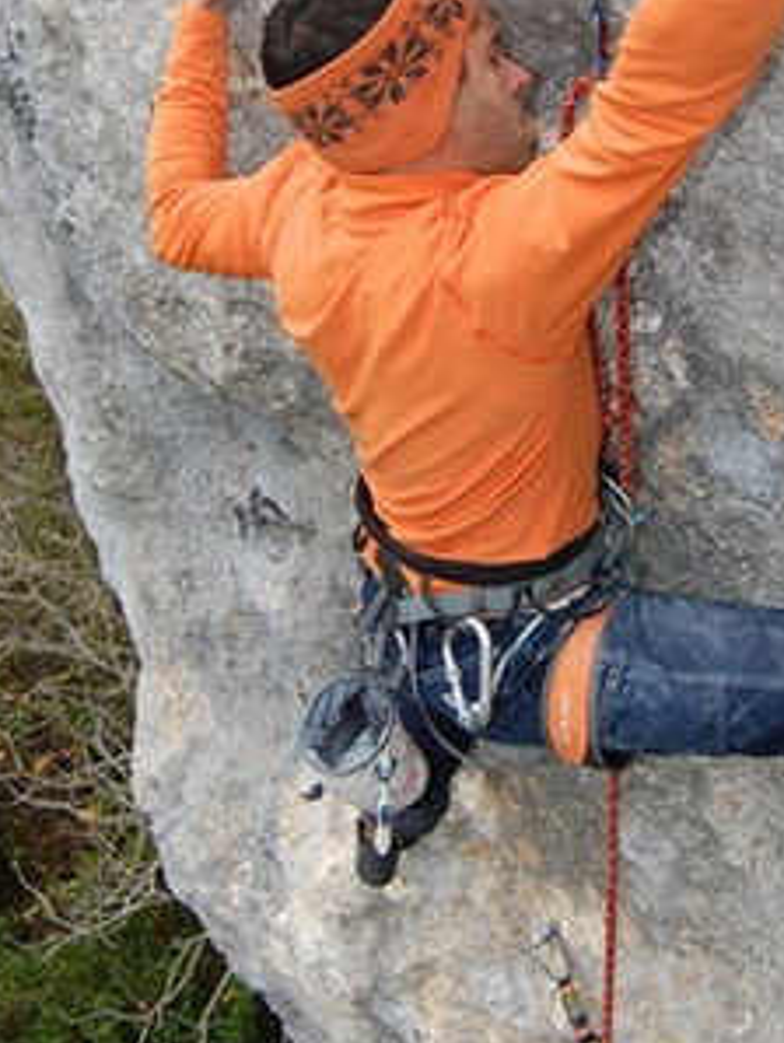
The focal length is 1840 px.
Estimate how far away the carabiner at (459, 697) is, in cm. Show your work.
Endpoints: (464, 618), (478, 737)
True size ≈ 20.0 cm
Apparent size = √((478 − 464)² + (737 − 618)²) = 120 px
Distance = focal length × true size / apparent size = 1840 × 20.0 / 120 = 306.7 cm
